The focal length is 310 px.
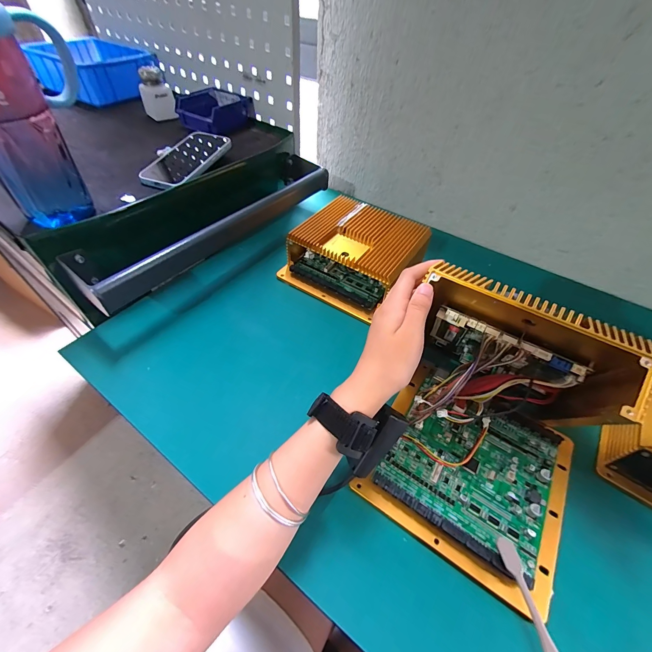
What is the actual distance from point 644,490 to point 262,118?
0.793 meters

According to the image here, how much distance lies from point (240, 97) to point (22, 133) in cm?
43.0

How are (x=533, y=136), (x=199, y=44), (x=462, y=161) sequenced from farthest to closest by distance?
(x=199, y=44), (x=462, y=161), (x=533, y=136)

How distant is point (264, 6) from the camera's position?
19.04 inches

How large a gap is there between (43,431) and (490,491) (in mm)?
1376

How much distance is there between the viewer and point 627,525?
308mm

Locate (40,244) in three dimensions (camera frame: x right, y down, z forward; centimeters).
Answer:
(-33.4, -9.6, 36.3)

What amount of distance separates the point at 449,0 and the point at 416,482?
612mm

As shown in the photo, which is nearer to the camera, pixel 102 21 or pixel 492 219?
pixel 492 219

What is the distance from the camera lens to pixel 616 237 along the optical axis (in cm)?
46.9

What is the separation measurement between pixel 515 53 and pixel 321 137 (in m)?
0.355

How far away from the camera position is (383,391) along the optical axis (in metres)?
0.259

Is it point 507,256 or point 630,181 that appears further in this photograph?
point 507,256

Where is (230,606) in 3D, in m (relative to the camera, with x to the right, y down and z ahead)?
(-0.072, 0.212, 0.235)

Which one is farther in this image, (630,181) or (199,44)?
(199,44)

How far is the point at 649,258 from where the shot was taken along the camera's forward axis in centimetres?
46.1

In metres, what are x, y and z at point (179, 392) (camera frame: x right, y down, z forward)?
(-0.176, 0.080, 0.375)

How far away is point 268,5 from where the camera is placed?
480 millimetres

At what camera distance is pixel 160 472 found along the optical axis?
976 millimetres

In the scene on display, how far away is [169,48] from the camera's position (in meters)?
0.636

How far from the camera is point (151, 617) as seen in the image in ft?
0.699

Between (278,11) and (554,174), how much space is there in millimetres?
487

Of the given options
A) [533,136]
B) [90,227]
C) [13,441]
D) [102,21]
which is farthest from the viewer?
[13,441]
